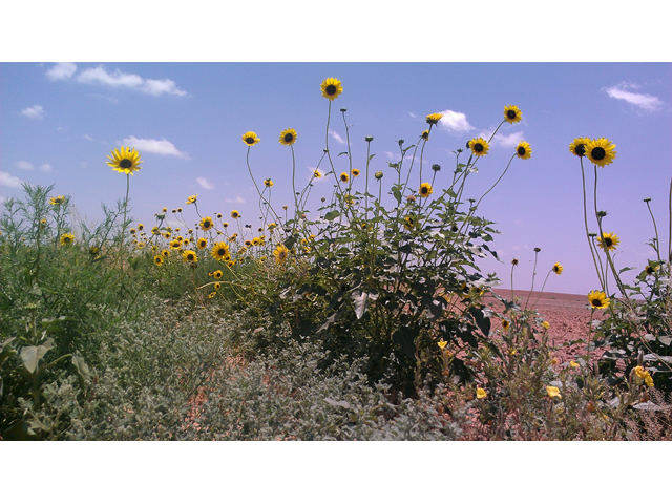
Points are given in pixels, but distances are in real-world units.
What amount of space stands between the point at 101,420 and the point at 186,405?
42cm

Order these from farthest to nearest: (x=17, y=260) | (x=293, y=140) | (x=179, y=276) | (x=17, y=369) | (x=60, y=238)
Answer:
(x=179, y=276) → (x=293, y=140) → (x=60, y=238) → (x=17, y=260) → (x=17, y=369)

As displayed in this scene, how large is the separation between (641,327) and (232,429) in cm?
249

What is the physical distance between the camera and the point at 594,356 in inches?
132

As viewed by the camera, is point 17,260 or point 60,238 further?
point 60,238

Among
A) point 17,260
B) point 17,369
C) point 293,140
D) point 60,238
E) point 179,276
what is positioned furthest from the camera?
point 179,276

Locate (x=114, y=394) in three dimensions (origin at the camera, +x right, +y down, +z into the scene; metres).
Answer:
(-1.05, 0.68, 1.93)

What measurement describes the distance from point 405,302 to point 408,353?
1.02ft

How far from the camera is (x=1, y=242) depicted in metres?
2.42

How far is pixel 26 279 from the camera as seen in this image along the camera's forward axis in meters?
2.02

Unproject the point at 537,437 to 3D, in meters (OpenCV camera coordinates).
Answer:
(0.88, 0.81, 1.77)

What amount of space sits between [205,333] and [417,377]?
1.57 metres

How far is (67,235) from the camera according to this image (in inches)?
128

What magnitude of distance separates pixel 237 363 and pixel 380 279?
4.06ft

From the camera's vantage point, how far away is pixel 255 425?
5.76ft

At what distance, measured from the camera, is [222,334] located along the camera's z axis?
2568 millimetres

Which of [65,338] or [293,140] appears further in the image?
[293,140]

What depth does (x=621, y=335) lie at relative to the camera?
2.50 metres

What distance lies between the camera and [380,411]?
2.12 metres

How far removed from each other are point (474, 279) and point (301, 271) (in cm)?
125

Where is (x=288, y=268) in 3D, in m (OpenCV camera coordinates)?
(-0.38, 0.13, 3.23)

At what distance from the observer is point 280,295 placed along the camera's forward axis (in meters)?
2.82

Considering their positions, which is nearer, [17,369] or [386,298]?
[17,369]
